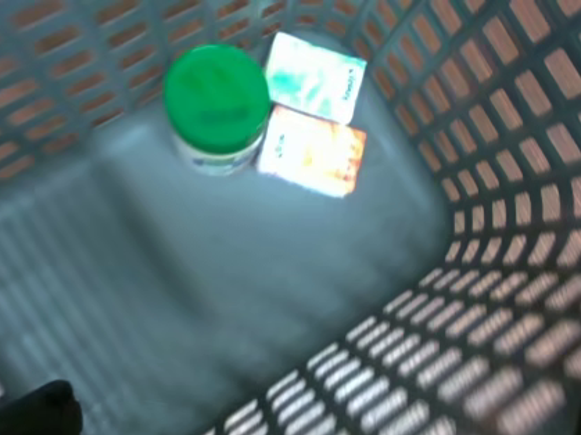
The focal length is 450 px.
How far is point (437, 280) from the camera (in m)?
0.342
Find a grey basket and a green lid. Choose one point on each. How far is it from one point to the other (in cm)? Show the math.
Grey basket: pixel (537, 223), depth ~ 28.6 cm
Green lid: pixel (215, 82), depth ~ 27.7 cm
Gap in the image plane ~ 22.1 cm
Depth gap = 28.6 - 27.7 = 0.9 cm
Distance = sqrt(gap in the image plane**2 + depth gap**2) = sqrt(22.1**2 + 0.9**2) = 22.1 cm
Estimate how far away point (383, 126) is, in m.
0.381
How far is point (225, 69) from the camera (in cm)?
27.9
